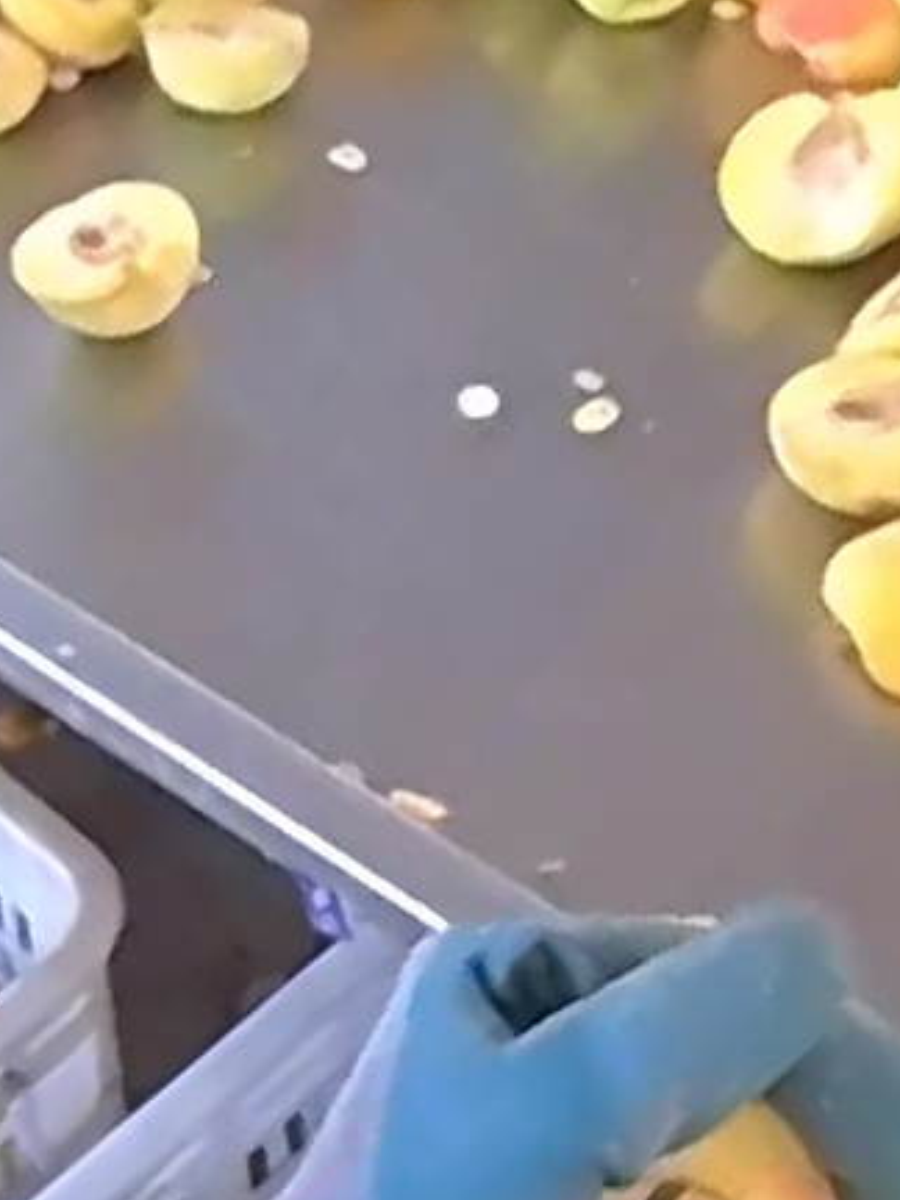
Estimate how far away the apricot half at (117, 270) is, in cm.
63.5
